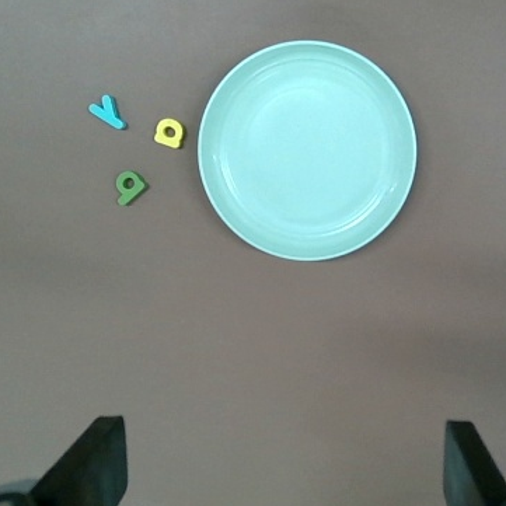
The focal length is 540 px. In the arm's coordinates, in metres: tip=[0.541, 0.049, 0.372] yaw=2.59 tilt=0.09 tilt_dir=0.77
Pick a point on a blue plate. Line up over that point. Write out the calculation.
Blue plate: pixel (309, 135)
Going straight down, the gripper lands at: (318, 219)
Offset right in the picture ≈ -0.008 m
Offset up in the picture ≈ 0.081 m
Picture right, in the arm's axes = (cos(yaw), sin(yaw)) = (cos(2.59), sin(2.59)) = (-0.852, 0.524)
Picture up, in the arm's axes = (-sin(yaw), cos(yaw)) = (-0.524, -0.852)
Move = offset right * picture right + offset up * picture up = -0.008 * (-0.852, 0.524) + 0.081 * (-0.524, -0.852) = (-0.036, -0.073) m
Target = tip + move = (0.541, 0.049) + (-0.036, -0.073) = (0.505, -0.024) m
Length of the move = sqrt((-0.036)^2 + (-0.073)^2) = 0.081 m
Lined up to begin with (within 0.02 m)? 0.081 >= 0.02, so no
